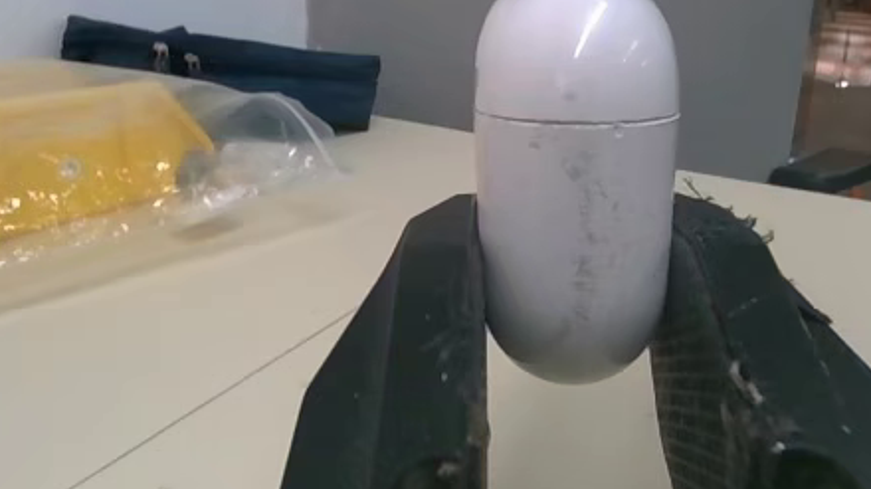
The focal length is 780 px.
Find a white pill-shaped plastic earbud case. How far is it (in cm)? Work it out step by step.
Position in the image: (577, 171)
Edges: (476, 174), (674, 174)
Size in the image = 674 - 476 = 198 px
True size ≈ 2.0 cm
Depth = focal length · true size / size in the image = 780 · 2.0 / 198 = 7.9 cm
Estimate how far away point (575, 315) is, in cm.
7.7
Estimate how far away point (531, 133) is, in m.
0.07
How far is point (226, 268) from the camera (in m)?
0.41
